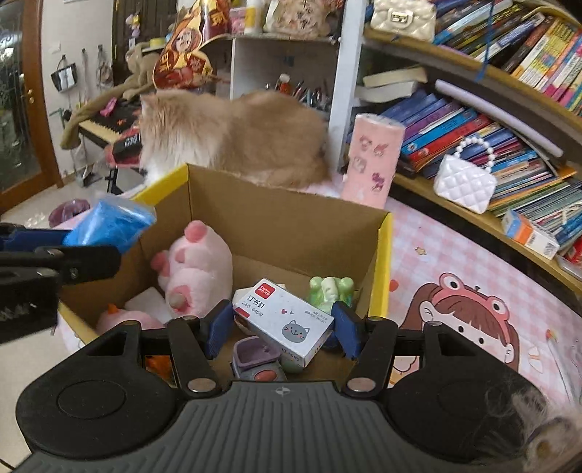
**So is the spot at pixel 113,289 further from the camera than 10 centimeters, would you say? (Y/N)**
Y.

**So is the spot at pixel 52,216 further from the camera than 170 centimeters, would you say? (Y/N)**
N.

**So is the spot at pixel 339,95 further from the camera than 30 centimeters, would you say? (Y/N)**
Y.

